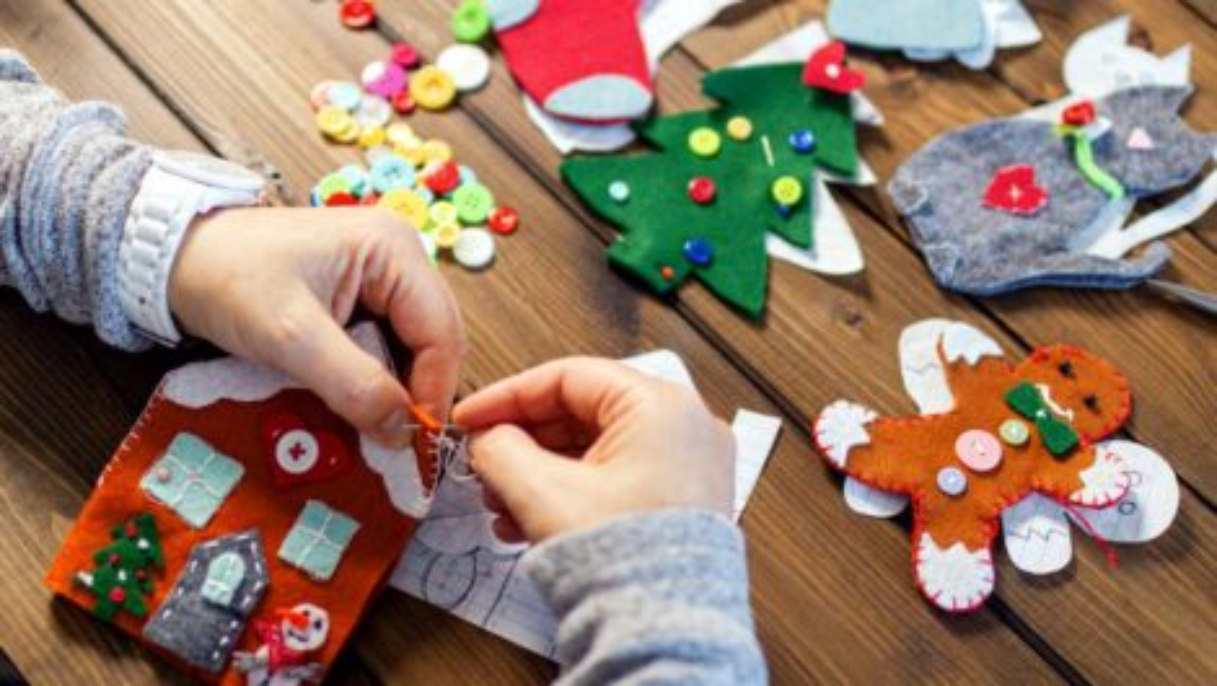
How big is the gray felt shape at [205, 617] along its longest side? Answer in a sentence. The longest measurement of the gray felt shape at [205, 617] is around 4.4 cm.
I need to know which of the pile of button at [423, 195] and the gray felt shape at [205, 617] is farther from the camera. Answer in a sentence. Between the pile of button at [423, 195] and the gray felt shape at [205, 617], the one lying at greater depth is the pile of button.
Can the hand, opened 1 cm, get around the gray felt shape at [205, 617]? nope
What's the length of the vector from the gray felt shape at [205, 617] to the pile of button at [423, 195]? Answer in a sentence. The real-world distance between the gray felt shape at [205, 617] and the pile of button at [423, 195] is approximately 17.1 cm.
